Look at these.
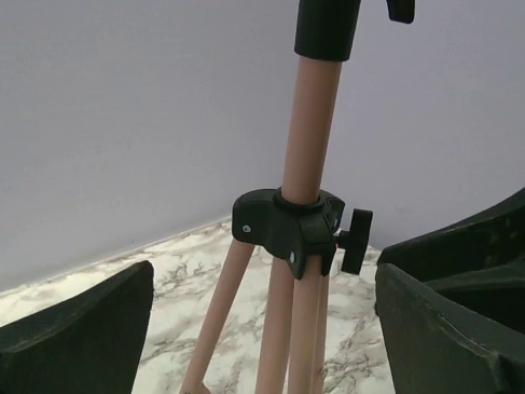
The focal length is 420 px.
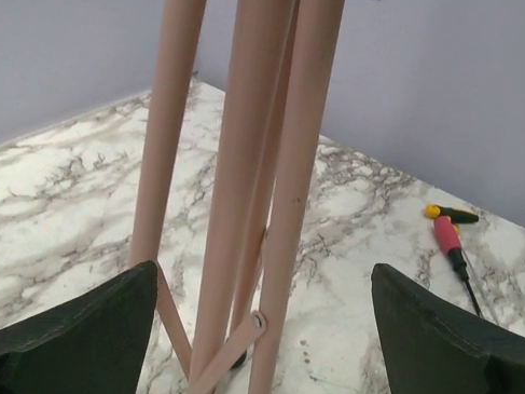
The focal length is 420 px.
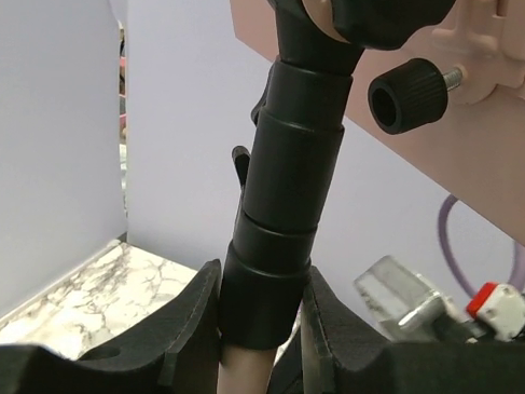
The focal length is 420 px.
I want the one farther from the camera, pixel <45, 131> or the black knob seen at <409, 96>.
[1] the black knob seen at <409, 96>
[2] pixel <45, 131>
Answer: [2]
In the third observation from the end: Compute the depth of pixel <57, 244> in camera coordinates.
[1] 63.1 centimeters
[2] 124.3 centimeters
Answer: [1]
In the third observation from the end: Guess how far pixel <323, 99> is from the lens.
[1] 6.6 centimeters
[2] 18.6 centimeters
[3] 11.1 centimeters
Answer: [2]
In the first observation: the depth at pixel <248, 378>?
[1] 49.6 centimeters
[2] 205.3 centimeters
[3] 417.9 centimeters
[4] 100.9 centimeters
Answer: [1]
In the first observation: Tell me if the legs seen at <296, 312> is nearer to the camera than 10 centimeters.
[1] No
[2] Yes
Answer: [1]
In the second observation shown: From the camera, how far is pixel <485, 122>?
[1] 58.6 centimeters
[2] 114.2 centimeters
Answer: [1]
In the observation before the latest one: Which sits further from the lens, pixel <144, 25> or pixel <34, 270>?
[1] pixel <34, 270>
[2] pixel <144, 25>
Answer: [2]
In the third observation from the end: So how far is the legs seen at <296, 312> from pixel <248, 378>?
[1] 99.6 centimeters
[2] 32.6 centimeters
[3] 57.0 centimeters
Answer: [2]
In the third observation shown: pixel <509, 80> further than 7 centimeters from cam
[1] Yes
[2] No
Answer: [1]
